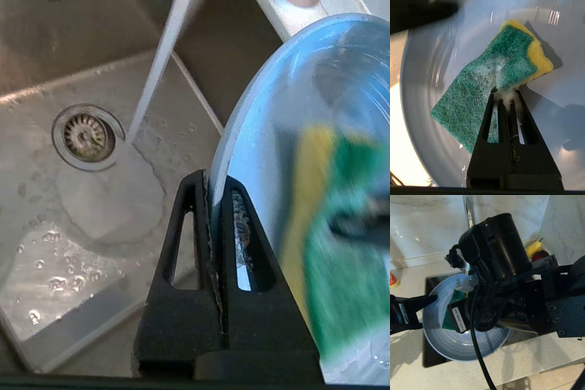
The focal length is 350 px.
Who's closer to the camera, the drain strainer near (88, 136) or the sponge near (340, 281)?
The sponge.
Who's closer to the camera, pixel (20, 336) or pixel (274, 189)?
Pixel (274, 189).
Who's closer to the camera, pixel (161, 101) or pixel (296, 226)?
Pixel (296, 226).
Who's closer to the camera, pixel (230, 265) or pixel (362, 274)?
Pixel (230, 265).
